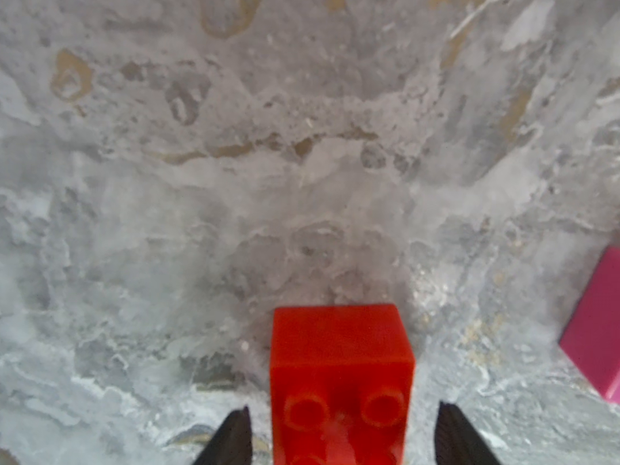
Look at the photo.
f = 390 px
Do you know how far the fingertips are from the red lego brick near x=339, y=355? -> 25 mm.
